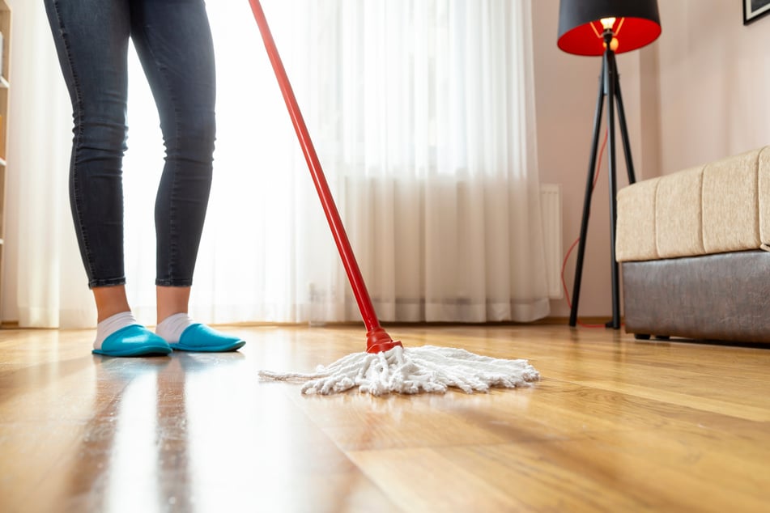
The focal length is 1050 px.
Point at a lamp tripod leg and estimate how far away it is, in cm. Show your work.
Position in the image: (612, 190)
Endpoints: (610, 52), (614, 328)
Apparent span = √((614 − 610)² + (328 − 52)²) = 276 px
Real span ≈ 102.1 cm
Distance from the camera = focal length × real span ÷ apparent span = 1050 × 102.1 ÷ 276 = 388.4 cm
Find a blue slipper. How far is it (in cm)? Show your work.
Position in the image: (133, 343)
Endpoints: (91, 351), (168, 342)
Apparent span = √((168 − 91)² + (351 − 342)²) = 78 px
Real span ≈ 19.0 cm
Distance from the camera = focal length × real span ÷ apparent span = 1050 × 19.0 ÷ 78 = 255.8 cm
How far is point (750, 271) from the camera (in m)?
2.83
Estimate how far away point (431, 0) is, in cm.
423.2
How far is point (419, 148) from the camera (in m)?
4.17
